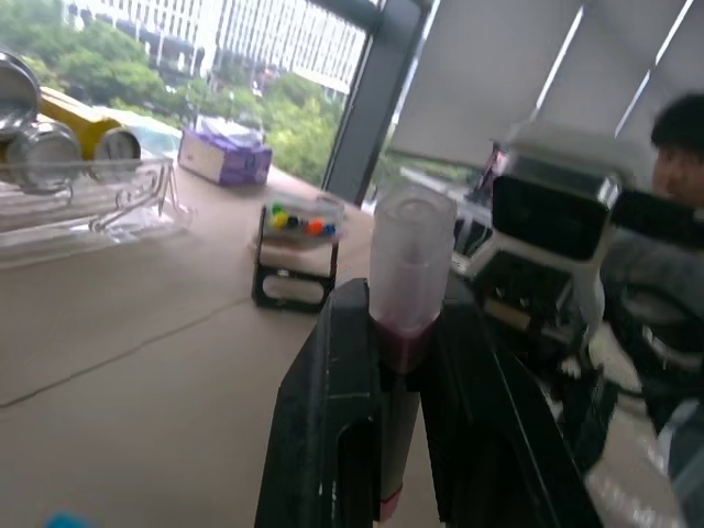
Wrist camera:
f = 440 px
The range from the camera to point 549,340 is 18 cm.
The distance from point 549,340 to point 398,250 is 14 cm.
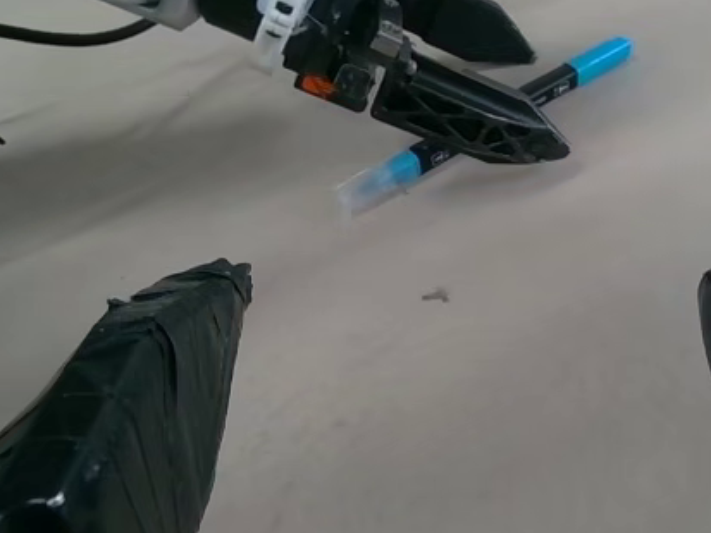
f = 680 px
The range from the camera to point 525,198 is 24 cm.
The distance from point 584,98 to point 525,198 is 6 cm.
